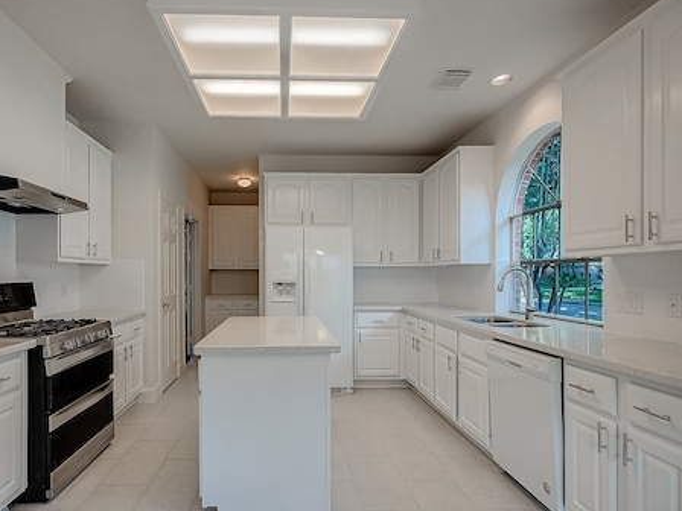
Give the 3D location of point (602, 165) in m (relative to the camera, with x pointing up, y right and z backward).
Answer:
(0.43, 1.25, -2.28)

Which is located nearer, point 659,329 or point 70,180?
point 659,329

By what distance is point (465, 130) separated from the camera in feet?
15.0

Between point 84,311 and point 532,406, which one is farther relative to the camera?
point 84,311

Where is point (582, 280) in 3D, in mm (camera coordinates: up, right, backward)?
(-184, 1632, -3167)

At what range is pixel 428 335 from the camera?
3.95m

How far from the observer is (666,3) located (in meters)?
1.94

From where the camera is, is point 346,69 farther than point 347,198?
No

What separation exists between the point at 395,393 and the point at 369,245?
161 centimetres

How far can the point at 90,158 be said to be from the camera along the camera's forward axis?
3.43 meters

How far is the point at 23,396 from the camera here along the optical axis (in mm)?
2004

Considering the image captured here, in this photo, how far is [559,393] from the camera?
7.04ft

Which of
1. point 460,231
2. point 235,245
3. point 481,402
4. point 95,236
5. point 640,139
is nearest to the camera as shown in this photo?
point 640,139

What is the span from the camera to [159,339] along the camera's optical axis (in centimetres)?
407

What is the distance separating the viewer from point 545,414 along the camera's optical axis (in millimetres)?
2206

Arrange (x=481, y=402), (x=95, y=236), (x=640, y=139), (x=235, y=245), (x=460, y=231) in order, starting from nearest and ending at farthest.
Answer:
(x=640, y=139) < (x=481, y=402) < (x=95, y=236) < (x=460, y=231) < (x=235, y=245)

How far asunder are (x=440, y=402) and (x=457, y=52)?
2.61 metres

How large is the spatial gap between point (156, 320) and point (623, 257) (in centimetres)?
369

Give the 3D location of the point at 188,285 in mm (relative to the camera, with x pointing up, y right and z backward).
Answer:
(-424, -2162, -5820)

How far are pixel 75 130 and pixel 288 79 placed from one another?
1768 mm

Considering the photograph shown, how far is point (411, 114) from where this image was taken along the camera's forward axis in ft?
13.2

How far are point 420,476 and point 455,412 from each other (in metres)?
0.84

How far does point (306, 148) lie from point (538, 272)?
106 inches
